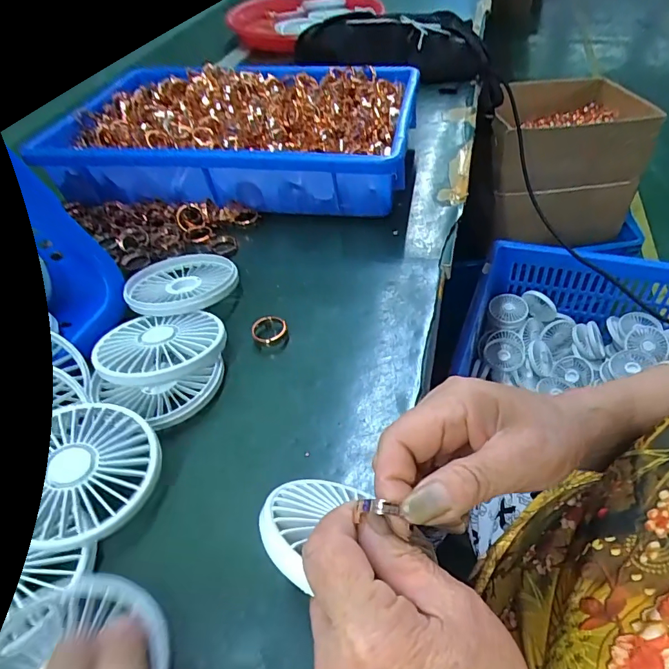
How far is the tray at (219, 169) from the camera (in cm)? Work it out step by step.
Opposite edges: (20, 149), (407, 149)
Actual size: about 40.9 cm
Size in pixels = 407 - 20 = 387 px
Focal length: about 450 px
Distance = focal length * actual size / size in pixels = 450 * 40.9 / 387 = 47.6 cm
